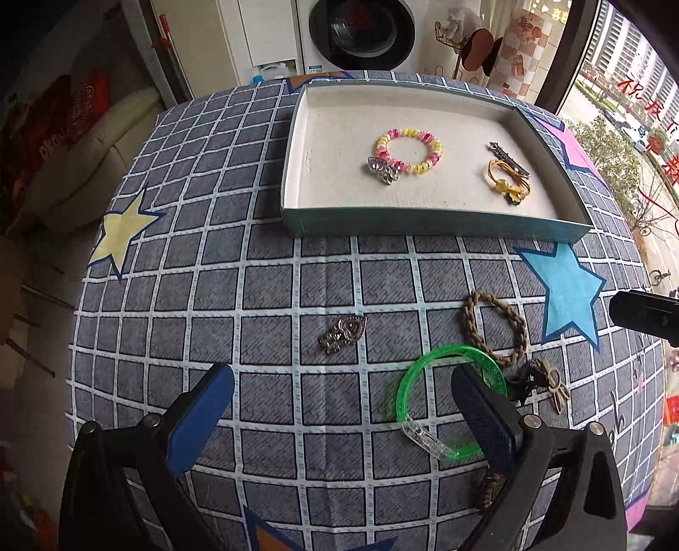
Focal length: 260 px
[INFO] nearer to lens (the surface at x=480, y=137 / the surface at x=272, y=268): The surface at x=272, y=268
[INFO] farther one between the surface at x=321, y=158 and the surface at x=415, y=447: The surface at x=321, y=158
[INFO] closer: the surface at x=421, y=121 or the surface at x=419, y=329: The surface at x=419, y=329
[INFO] depth to the surface at x=141, y=252: 200 mm
[INFO] measured distance the surface at x=141, y=252 to the surface at x=480, y=137: 392 mm
